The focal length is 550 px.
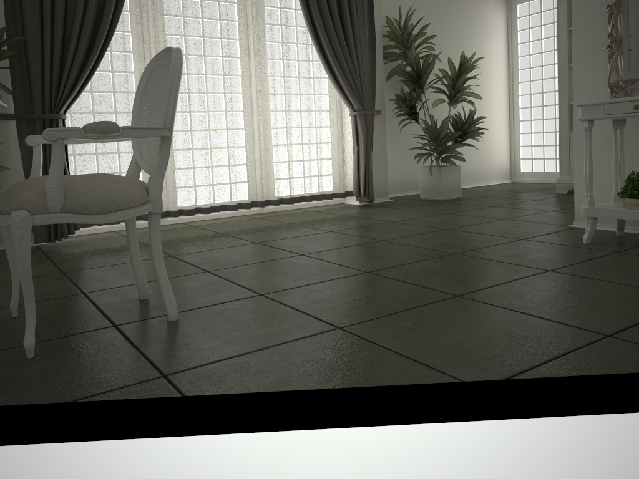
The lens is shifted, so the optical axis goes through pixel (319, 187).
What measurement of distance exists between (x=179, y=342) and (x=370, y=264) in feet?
4.17

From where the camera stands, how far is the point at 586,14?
11.7ft

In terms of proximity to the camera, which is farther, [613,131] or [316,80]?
[316,80]

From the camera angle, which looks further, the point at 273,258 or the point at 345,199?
the point at 345,199

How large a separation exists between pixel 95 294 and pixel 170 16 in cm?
279

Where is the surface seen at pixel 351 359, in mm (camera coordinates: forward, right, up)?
(1623, 95, -507)

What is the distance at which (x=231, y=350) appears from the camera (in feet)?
5.71

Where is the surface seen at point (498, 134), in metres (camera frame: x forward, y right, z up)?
(7.38, 2.40, 0.71)

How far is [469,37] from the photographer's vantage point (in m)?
7.00

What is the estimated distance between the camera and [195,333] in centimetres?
193

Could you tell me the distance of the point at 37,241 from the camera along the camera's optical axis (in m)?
3.92

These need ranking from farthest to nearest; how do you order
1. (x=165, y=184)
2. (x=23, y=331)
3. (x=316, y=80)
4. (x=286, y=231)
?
(x=316, y=80) → (x=165, y=184) → (x=286, y=231) → (x=23, y=331)

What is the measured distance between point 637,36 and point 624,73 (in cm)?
22

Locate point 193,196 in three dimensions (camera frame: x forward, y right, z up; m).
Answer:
(4.65, -1.07, -0.08)

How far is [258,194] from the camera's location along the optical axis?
16.5 feet

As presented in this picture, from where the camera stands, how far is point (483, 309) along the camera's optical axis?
203 centimetres

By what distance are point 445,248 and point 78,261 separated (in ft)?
7.25

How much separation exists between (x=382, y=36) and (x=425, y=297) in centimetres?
432

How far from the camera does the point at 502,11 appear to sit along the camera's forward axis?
24.1 feet

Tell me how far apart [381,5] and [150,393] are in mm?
5524

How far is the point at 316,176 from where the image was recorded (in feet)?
17.6

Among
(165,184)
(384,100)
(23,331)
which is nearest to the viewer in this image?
(23,331)

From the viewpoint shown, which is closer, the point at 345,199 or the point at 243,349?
the point at 243,349
